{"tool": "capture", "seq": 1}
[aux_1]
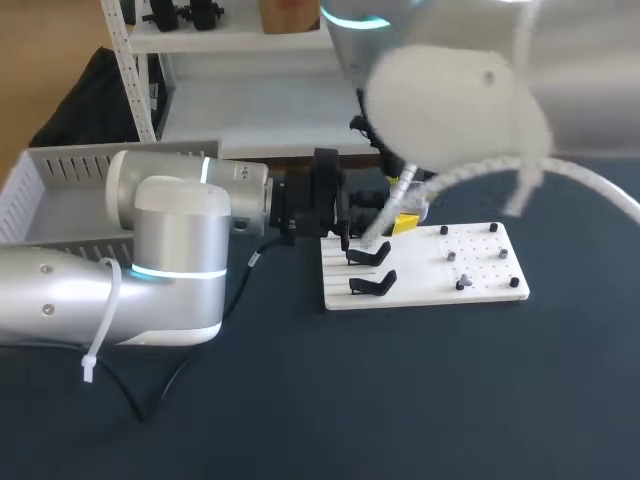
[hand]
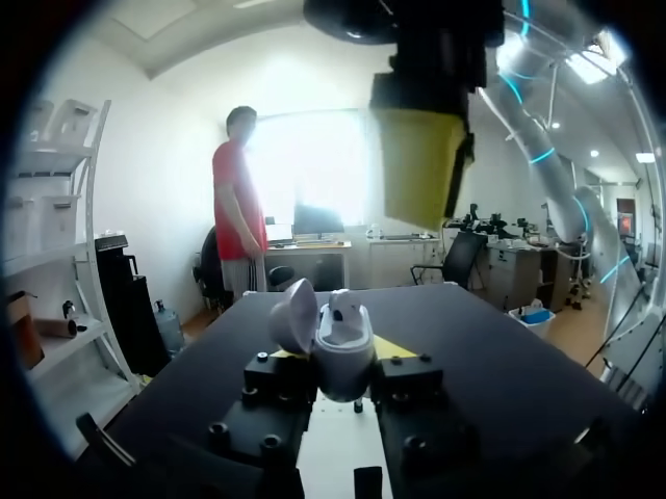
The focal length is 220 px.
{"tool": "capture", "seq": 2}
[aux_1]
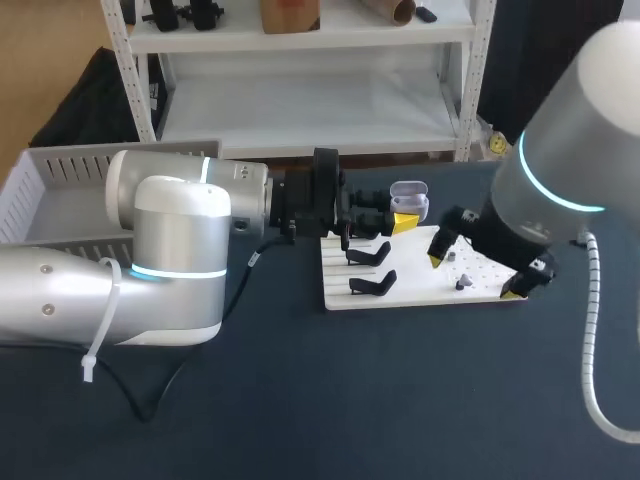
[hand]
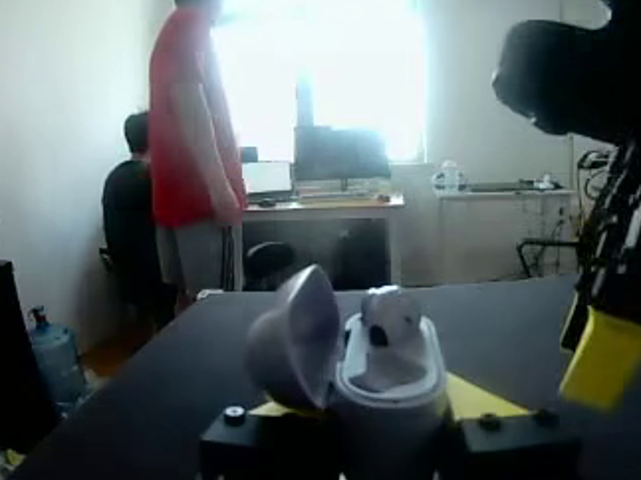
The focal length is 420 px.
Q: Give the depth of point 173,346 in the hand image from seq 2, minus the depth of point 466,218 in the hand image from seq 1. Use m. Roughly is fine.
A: -1.5 metres
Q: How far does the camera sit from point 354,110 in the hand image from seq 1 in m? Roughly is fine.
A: 2.5 metres
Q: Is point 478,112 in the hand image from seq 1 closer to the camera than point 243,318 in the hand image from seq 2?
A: no
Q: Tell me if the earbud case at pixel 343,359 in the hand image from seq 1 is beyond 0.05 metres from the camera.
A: yes
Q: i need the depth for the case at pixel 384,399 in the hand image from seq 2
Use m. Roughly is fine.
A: 0.1 metres
